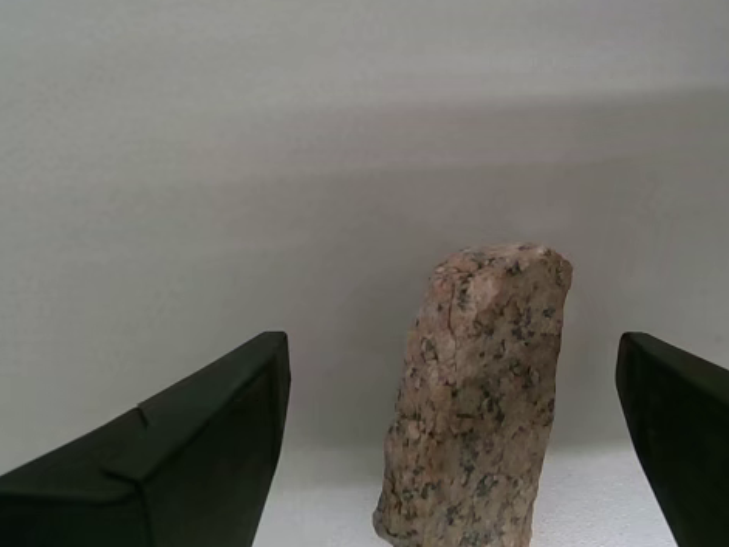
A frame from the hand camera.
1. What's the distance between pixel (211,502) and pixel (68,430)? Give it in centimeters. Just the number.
6.1
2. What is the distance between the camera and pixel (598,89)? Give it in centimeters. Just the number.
12.3
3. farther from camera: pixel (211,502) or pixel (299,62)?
pixel (299,62)
